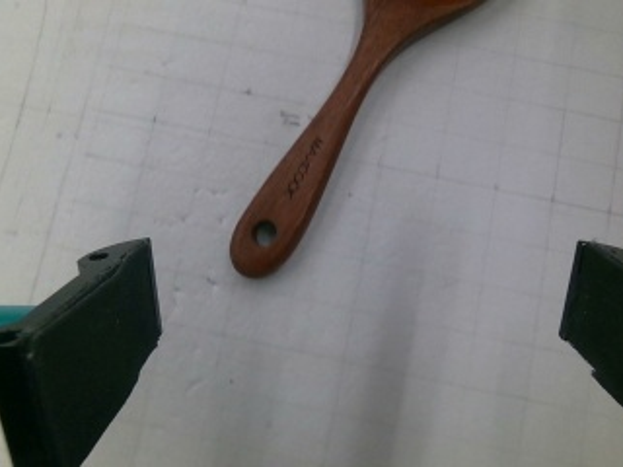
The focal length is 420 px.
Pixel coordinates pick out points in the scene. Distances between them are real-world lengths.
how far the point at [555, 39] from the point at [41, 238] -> 22.7 centimeters
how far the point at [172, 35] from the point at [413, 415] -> 18.1 centimeters
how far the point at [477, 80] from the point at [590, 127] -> 5.0 centimeters
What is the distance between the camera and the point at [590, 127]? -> 17.1 centimeters
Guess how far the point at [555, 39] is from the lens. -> 17.6 centimeters
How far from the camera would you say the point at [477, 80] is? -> 17.4 centimeters
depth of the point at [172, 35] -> 17.7 centimeters
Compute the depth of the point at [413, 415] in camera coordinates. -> 15.7 centimeters
